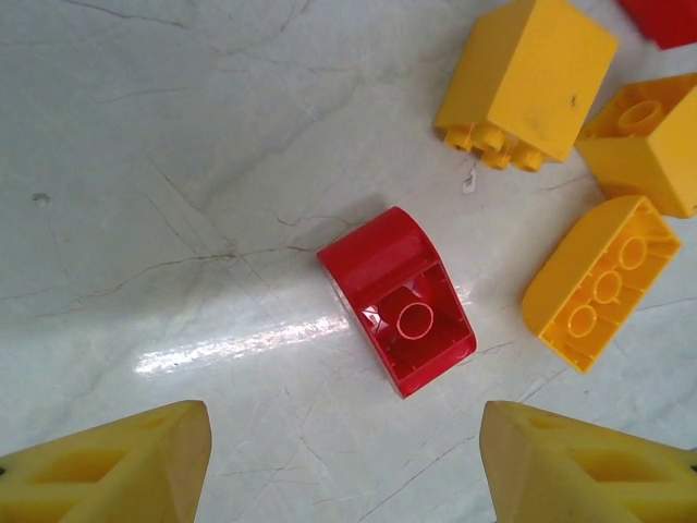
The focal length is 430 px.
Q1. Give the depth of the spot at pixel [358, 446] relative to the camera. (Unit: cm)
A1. 17 centimeters

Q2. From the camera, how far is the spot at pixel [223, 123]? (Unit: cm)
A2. 13 centimeters

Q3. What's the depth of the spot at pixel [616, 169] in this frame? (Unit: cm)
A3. 16 centimeters

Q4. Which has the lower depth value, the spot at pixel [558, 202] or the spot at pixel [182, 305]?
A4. the spot at pixel [182, 305]

